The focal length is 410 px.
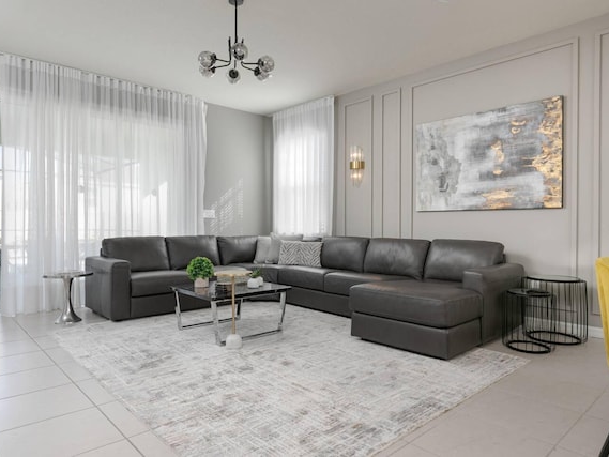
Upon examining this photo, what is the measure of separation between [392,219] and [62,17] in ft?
13.6

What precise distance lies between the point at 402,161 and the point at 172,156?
128 inches

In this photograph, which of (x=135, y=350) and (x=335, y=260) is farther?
(x=335, y=260)

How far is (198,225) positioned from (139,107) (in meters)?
1.83

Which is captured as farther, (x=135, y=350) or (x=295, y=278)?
(x=295, y=278)

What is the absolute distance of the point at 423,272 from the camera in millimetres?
4544

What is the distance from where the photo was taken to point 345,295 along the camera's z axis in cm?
450

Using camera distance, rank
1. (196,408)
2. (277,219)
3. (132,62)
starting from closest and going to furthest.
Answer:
(196,408)
(132,62)
(277,219)

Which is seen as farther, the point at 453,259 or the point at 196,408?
the point at 453,259

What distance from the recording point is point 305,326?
4.10 metres

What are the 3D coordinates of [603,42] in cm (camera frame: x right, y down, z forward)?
(268, -167, 364)

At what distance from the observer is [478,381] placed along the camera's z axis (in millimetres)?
2689

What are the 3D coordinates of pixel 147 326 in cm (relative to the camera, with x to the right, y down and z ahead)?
(-157, 98, 413)

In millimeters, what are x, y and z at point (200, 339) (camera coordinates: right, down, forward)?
(-922, 991, 3667)

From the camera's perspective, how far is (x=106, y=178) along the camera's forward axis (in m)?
5.32

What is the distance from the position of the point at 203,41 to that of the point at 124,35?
0.77 m

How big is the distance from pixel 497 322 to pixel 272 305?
2647mm

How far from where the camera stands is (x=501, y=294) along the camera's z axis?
12.0 ft

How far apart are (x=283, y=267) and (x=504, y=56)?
11.6ft

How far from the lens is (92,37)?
13.8ft

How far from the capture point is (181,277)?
188 inches

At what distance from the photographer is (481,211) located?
4487mm

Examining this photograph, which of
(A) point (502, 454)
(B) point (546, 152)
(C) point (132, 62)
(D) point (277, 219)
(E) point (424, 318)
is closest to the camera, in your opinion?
(A) point (502, 454)
